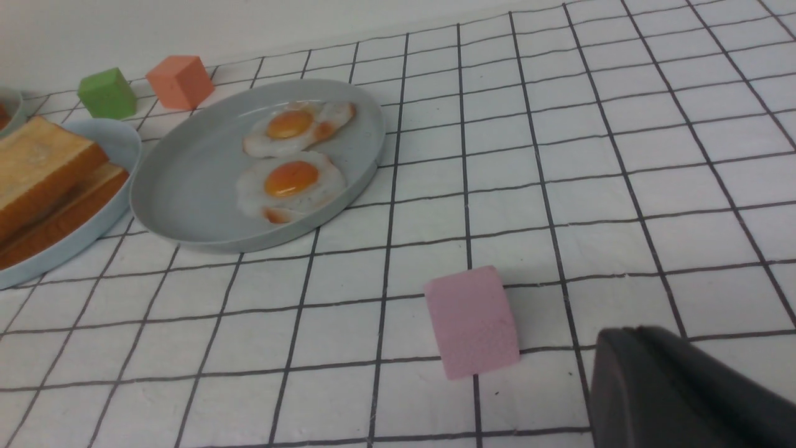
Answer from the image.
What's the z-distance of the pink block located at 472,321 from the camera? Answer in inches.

9.6 in from the camera.

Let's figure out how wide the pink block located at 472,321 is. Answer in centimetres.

Something like 3.5 cm.

